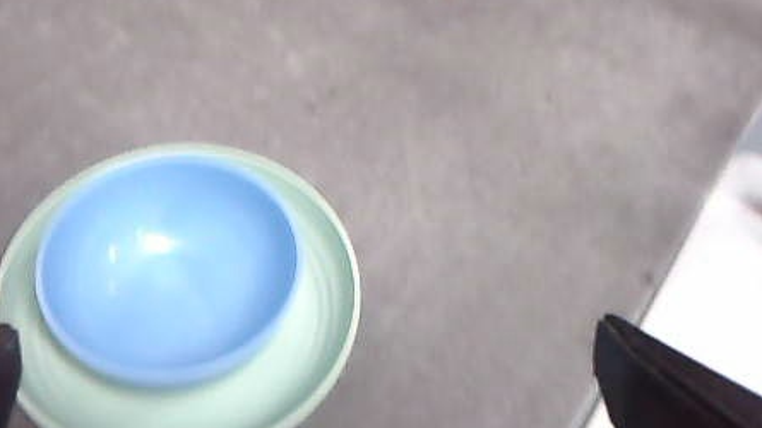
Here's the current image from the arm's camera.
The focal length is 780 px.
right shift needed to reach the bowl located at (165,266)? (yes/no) no
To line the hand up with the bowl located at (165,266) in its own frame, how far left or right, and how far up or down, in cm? left by 8.8cm; down by 15.3cm
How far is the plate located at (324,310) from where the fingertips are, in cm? 32.5cm
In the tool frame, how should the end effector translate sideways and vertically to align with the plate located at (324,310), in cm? right by 0.7cm; down by 16.7cm
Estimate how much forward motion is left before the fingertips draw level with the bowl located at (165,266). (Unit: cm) 30.6cm
